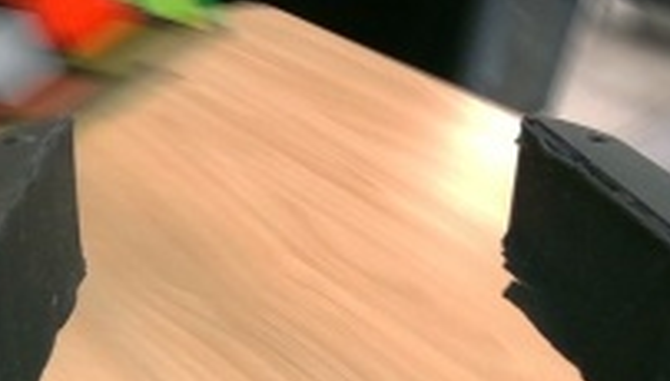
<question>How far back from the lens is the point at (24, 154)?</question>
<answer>0.082 meters</answer>
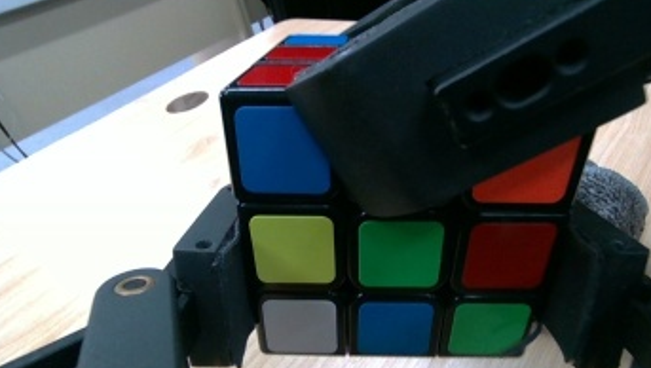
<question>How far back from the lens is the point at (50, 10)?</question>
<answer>1.349 meters</answer>
